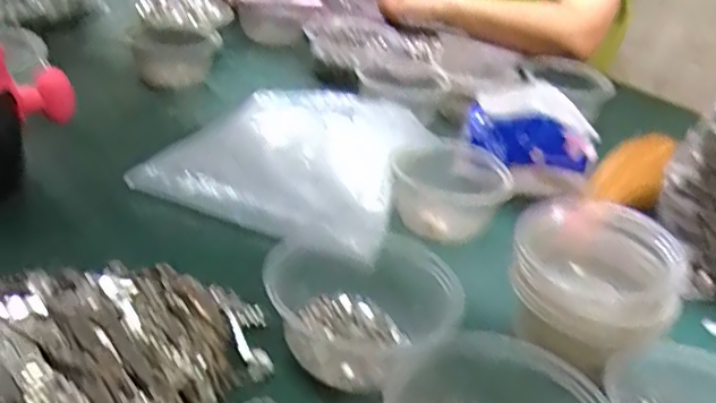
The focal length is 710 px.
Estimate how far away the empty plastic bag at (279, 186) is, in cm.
73.0
